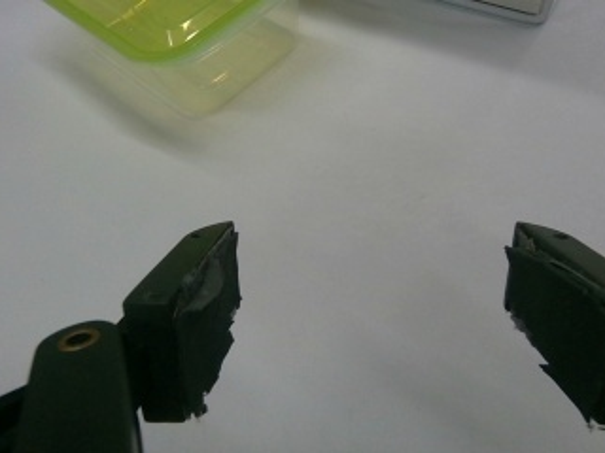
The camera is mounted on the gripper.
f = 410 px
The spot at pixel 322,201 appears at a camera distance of 192 millimeters.
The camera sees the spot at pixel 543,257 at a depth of 81 millimeters.
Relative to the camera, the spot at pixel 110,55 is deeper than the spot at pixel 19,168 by 38 millimeters.
